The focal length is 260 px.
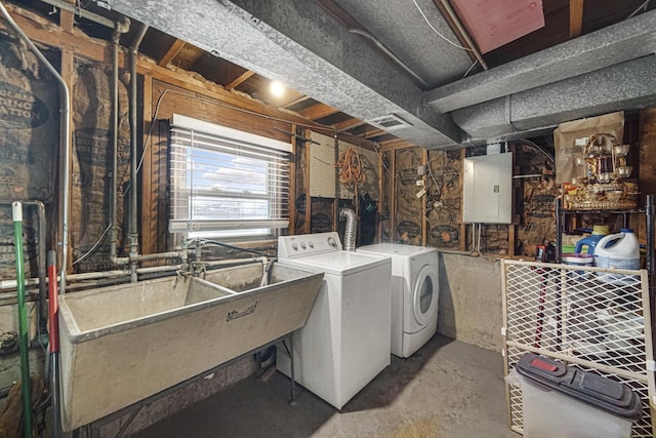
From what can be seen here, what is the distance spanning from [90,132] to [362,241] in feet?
8.90

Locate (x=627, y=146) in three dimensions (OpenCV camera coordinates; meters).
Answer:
(1.82, -0.44, 1.59)

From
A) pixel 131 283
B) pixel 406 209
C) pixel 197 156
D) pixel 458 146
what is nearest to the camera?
pixel 131 283

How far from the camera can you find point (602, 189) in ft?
5.55

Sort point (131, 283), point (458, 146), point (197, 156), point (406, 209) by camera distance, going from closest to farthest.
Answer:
point (131, 283) → point (197, 156) → point (458, 146) → point (406, 209)

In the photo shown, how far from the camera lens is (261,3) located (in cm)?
104

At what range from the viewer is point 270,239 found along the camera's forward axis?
2.47m

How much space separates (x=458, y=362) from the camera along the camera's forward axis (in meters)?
2.52

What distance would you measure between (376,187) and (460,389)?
2.35 m

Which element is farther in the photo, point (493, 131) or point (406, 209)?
point (406, 209)

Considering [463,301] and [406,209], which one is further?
[406,209]

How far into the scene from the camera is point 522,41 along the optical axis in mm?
1699

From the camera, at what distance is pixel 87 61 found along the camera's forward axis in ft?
5.15

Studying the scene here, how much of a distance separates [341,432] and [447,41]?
250 centimetres

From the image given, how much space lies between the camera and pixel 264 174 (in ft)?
7.97

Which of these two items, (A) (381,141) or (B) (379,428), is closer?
(B) (379,428)

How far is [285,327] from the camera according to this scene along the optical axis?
73.2 inches

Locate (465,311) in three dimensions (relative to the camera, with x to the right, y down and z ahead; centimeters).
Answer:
(154, 103, 292)

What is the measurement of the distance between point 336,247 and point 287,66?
1762 mm

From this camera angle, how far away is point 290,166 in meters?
2.61

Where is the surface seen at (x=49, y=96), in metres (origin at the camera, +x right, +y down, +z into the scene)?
(-1.54, -0.68, 1.45)

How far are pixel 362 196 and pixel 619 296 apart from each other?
7.71 ft

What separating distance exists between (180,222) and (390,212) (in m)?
2.57
